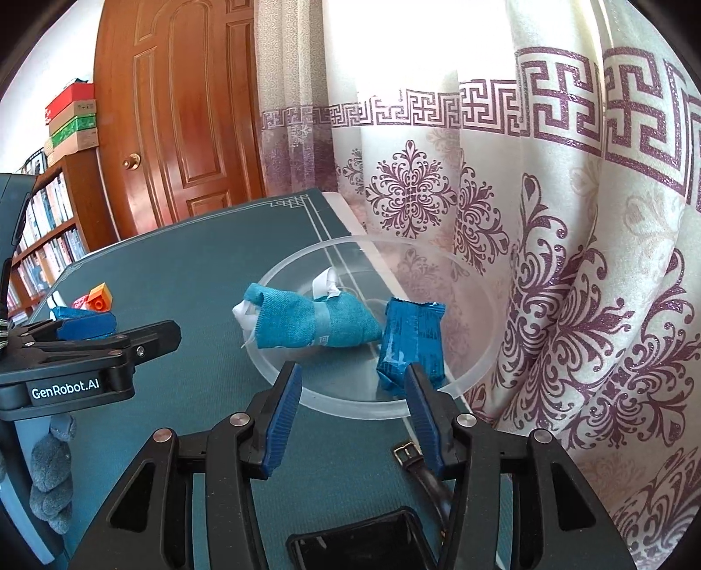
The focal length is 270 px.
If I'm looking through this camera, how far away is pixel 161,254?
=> Roughly 40.5cm.
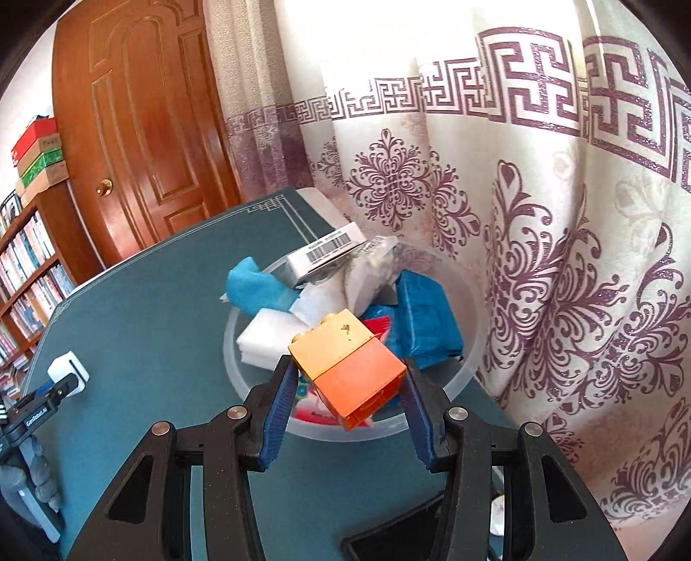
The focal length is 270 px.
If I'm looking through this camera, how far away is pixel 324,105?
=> Roughly 40.7cm.
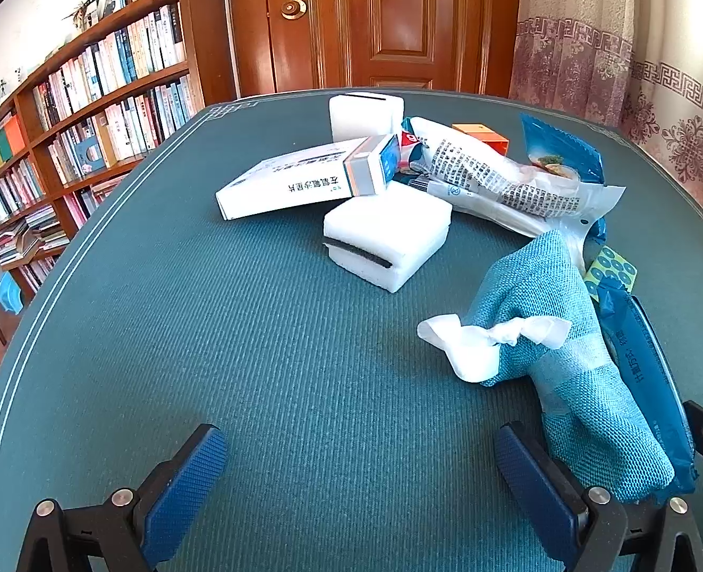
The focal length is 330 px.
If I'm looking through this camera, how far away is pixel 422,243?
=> Roughly 14.7cm.
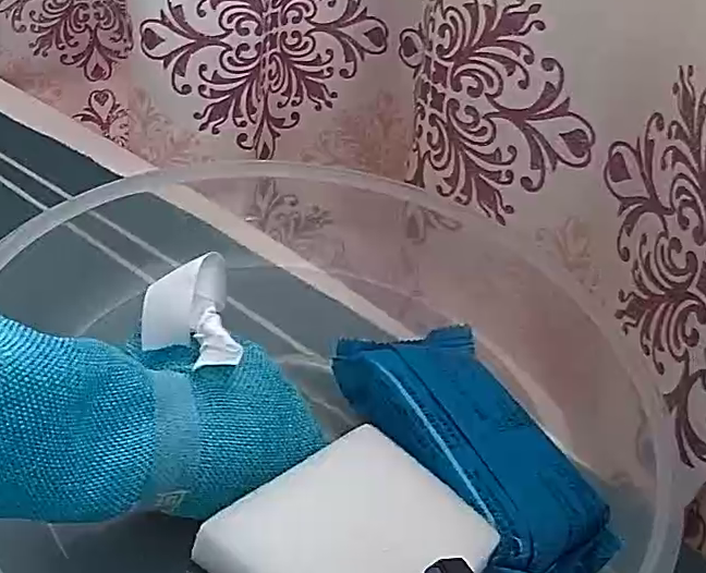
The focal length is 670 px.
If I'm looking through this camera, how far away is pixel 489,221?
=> Roughly 26.9cm.
